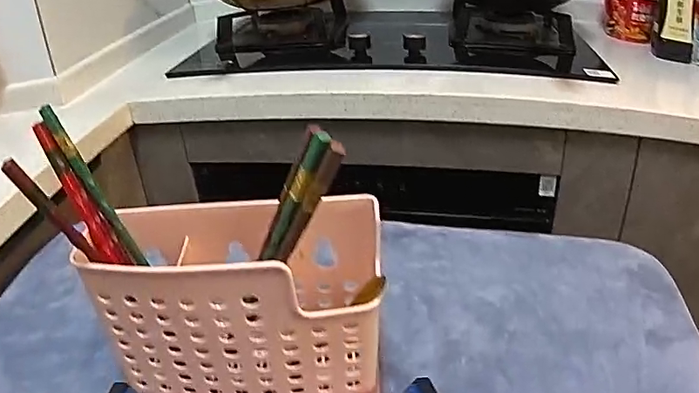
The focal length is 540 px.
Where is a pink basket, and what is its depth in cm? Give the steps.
Location: (216, 341)
Endpoints: (101, 321), (380, 305)
Size in the image = sqrt((380 - 101)^2 + (321 - 305)^2) = 279 px
Real size ≈ 17.8 cm
Depth = focal length * real size / size in the image = 540 * 17.8 / 279 = 34.5 cm
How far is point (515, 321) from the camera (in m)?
0.422
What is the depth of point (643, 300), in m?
0.413
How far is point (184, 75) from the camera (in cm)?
90.1
